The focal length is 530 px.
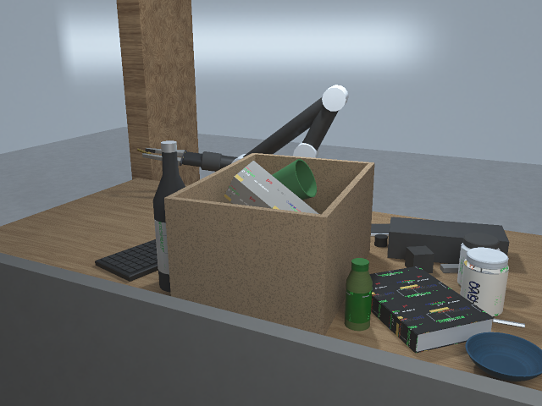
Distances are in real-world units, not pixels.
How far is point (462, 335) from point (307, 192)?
0.458 meters

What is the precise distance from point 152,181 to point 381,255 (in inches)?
37.58

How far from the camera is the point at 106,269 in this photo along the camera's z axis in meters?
1.165

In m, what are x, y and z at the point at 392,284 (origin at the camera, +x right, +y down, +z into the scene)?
(0.235, 0.158, 1.019)

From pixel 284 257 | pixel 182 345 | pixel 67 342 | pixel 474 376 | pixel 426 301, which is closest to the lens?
pixel 474 376

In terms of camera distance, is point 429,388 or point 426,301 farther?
point 426,301

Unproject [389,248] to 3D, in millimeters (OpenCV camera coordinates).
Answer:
(273, 105, 1219)

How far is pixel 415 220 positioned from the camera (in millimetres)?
1278

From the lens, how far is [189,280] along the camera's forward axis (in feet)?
3.196

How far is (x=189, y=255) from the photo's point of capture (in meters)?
0.957

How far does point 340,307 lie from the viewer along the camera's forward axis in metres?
1.006

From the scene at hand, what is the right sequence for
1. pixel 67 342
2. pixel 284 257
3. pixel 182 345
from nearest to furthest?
1. pixel 182 345
2. pixel 67 342
3. pixel 284 257

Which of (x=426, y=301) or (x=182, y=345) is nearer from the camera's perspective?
(x=182, y=345)

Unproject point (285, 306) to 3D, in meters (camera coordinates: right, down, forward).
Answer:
(0.026, 0.180, 0.913)

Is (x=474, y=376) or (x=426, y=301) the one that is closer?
(x=474, y=376)

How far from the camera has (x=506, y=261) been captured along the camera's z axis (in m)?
0.937

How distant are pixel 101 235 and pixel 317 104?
0.673 meters

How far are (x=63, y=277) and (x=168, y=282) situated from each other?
496mm

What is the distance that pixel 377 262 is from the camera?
1.203 metres

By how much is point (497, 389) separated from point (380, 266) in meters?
0.796

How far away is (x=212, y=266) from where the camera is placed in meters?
0.946

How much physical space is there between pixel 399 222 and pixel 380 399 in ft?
2.869

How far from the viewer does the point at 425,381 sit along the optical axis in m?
0.405
